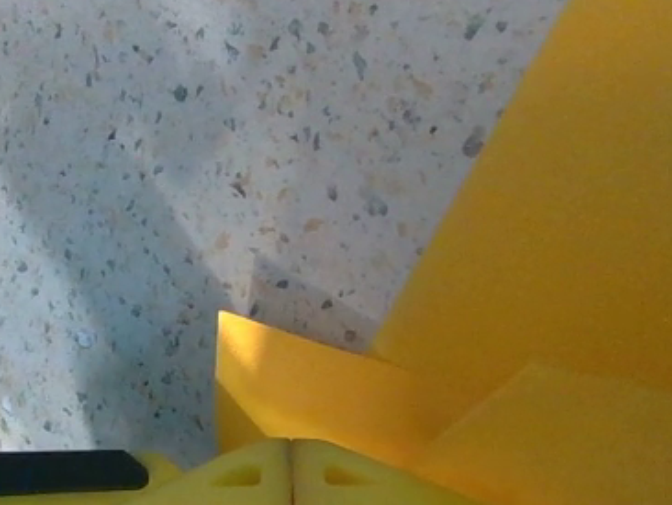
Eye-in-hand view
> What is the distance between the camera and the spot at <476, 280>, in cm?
About 10.3 cm.
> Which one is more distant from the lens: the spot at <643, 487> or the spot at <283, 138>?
The spot at <283, 138> is more distant.
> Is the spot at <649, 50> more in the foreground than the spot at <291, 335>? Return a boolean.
true
